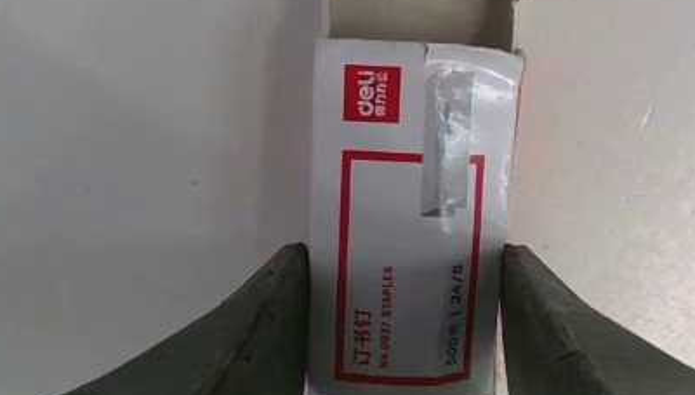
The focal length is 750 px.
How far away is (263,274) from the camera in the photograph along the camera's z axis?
12.9cm

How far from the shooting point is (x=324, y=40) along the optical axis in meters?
0.134

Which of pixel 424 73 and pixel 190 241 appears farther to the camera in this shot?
pixel 190 241

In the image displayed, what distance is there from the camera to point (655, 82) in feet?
0.476

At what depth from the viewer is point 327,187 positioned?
0.452 feet

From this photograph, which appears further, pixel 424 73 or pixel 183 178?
pixel 183 178

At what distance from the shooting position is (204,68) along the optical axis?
0.151m

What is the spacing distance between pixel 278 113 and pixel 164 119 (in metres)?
0.023

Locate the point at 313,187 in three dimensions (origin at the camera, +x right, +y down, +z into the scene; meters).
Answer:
(-0.006, -0.002, 0.138)

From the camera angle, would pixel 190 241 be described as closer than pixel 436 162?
No

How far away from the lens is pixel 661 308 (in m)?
0.153

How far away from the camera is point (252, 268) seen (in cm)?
15.8

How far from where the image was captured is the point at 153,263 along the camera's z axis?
0.523 ft

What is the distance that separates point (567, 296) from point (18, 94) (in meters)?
0.113

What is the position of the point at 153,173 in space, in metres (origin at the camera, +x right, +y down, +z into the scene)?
(-0.039, -0.005, 0.156)

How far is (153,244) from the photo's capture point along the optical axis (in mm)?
159

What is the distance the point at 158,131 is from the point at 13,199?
0.110 ft

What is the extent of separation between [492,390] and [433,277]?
27 millimetres

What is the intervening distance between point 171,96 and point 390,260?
5.5 cm

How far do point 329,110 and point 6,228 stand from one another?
0.243 ft

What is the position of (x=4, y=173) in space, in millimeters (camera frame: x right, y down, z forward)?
(-69, -5, 158)
